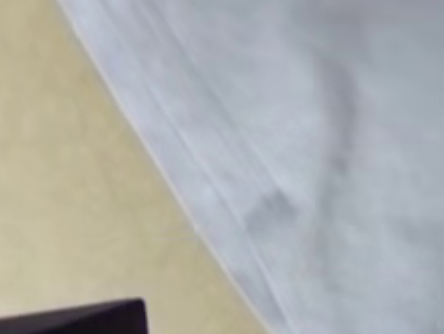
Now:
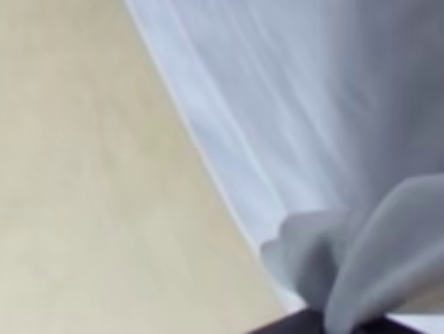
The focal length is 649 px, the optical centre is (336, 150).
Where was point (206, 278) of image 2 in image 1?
[39, 49]
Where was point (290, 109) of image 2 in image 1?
out of view
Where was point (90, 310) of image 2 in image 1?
out of view
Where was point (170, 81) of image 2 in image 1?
out of view
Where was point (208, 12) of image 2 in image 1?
out of view
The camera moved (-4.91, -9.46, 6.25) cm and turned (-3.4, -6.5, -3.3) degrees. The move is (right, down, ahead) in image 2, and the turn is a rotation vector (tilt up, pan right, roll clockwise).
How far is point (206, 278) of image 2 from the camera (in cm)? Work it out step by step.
Match in image 1: (39, 49)
Lens distortion: too large to triangulate
Estimated depth ≈ 17.5 cm
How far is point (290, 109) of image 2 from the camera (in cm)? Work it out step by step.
Match in image 1: out of view, so can't triangulate
Estimated depth ≈ 17.5 cm
